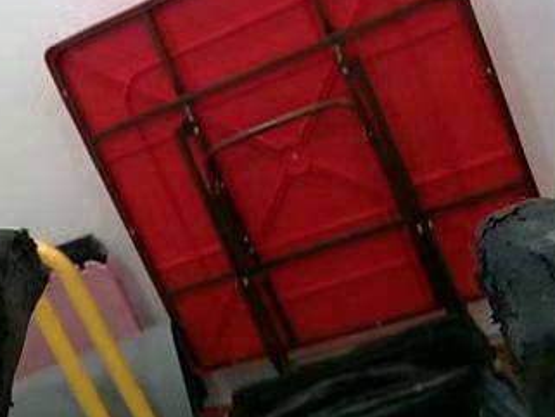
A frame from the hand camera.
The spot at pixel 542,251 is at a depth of 87 mm.
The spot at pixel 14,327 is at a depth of 92 mm.
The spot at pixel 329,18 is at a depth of 1428 mm.
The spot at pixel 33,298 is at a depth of 100 mm.
